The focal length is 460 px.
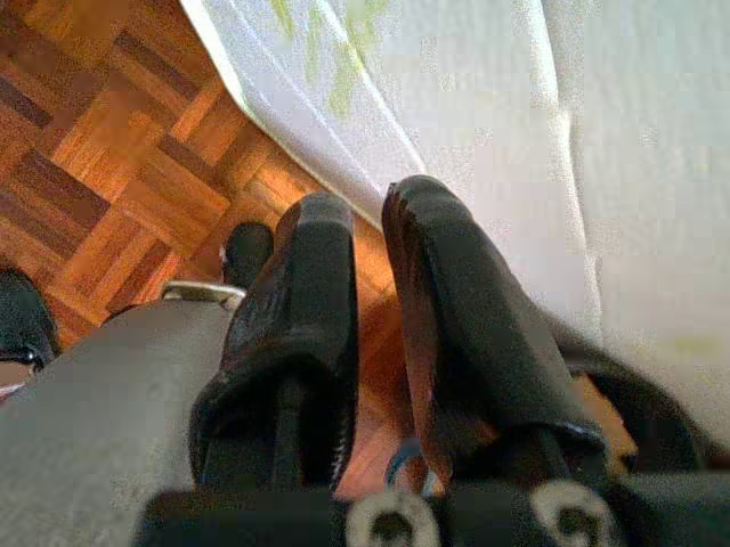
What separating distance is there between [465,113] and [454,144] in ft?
0.101

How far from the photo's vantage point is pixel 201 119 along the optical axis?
745 millimetres

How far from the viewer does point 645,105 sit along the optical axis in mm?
140

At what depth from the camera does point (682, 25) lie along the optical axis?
0.111 meters

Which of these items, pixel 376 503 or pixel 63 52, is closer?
pixel 376 503

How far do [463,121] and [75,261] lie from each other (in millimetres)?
756

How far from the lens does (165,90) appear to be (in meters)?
0.735

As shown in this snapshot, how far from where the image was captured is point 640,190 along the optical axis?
176mm

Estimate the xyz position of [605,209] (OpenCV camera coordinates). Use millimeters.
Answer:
(104, -26, 200)

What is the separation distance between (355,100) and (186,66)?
583 mm

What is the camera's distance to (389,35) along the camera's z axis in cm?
19.5

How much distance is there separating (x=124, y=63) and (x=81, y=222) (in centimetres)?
26.4

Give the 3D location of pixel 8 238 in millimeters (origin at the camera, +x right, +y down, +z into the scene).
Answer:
(-575, -48, 742)

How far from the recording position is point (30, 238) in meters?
0.745

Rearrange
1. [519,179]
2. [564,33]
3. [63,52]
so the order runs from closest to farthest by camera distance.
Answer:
1. [564,33]
2. [519,179]
3. [63,52]

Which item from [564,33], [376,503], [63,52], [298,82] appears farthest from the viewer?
[63,52]

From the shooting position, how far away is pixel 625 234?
0.682 feet

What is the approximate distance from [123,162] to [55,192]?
119 millimetres

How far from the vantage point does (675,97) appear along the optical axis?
0.130m

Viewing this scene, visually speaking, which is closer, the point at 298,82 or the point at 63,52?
the point at 298,82

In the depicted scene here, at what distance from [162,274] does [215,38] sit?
49.8 centimetres

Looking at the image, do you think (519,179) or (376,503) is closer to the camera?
(376,503)

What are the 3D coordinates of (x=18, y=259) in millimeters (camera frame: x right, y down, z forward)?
(-564, -15, 749)
